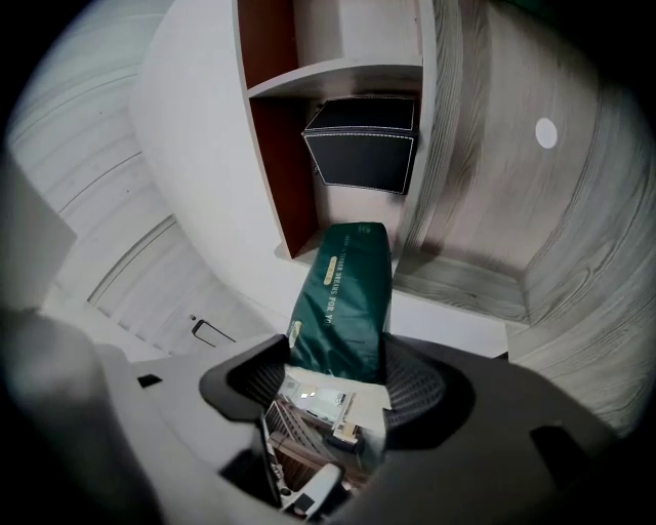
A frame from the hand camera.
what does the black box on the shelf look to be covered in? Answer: It looks like black leather or faux leather with light stitching.
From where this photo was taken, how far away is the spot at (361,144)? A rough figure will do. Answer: about 0.13 meters
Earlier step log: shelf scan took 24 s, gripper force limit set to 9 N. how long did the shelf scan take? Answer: The shelf scan took 24 s.
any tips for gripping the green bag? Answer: Grip gently, the packaging is soft.
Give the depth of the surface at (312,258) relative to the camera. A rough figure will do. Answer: about 0.34 meters
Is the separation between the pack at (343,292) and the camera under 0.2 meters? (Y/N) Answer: Y
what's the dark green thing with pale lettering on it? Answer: A packaged bag, maybe coffee beans.
